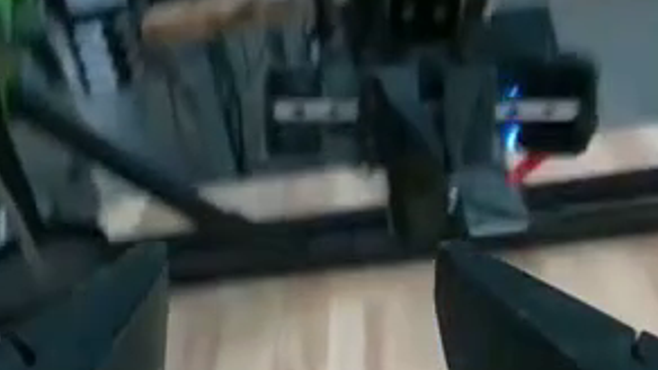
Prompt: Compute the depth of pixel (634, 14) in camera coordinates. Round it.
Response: approx. 121 inches

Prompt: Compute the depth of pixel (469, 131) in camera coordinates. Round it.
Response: approx. 16 inches

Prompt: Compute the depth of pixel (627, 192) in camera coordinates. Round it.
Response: approx. 25 inches

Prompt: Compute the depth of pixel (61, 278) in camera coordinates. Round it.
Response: approx. 22 inches

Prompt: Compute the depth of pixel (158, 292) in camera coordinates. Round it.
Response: approx. 4 inches

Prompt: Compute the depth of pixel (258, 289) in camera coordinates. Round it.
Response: approx. 25 inches

